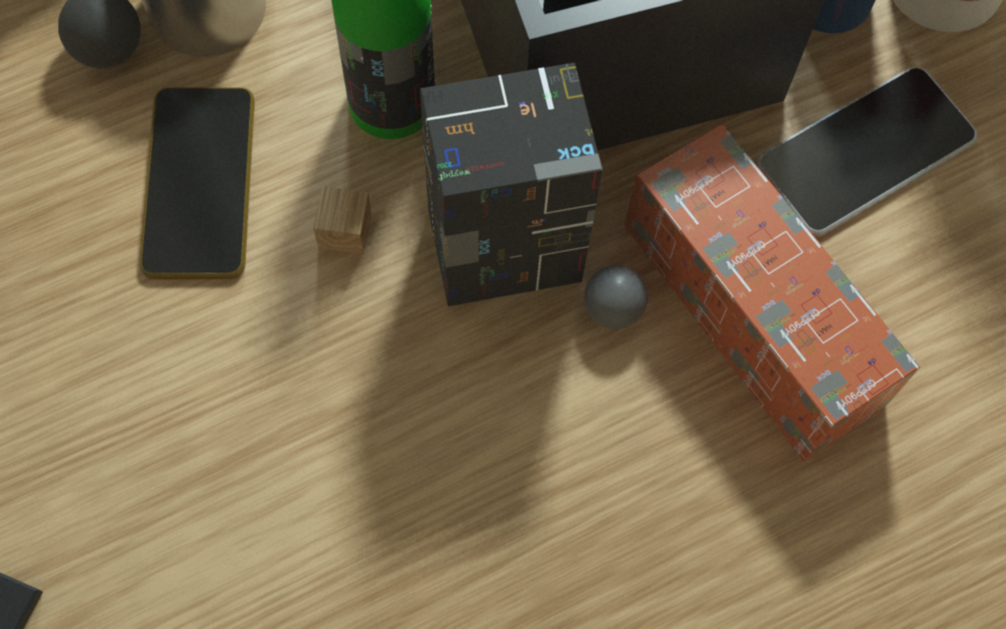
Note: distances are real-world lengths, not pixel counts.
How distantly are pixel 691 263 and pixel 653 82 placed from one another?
126mm

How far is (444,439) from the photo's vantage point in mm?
926

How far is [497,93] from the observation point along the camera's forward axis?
0.831 m

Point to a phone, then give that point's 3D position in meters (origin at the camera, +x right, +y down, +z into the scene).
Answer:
(198, 184), at (-0.211, -0.090, 0.982)

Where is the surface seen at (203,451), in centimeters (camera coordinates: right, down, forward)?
(-19.4, 8.9, 92.0)

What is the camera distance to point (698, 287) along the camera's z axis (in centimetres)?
92.3

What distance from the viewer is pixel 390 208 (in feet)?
3.238

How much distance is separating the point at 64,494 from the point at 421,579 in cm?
23.7

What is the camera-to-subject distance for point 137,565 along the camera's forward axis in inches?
35.11

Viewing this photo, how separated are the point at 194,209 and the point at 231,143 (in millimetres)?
56

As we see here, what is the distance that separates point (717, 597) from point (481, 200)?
295 millimetres

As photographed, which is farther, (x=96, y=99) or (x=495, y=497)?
(x=96, y=99)

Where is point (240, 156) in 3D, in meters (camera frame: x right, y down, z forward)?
(-0.184, -0.110, 0.990)

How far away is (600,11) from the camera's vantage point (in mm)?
850

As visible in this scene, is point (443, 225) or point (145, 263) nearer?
point (443, 225)

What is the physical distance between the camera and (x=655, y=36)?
884mm

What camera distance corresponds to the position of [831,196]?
98.8 cm

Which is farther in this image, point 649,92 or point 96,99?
point 96,99
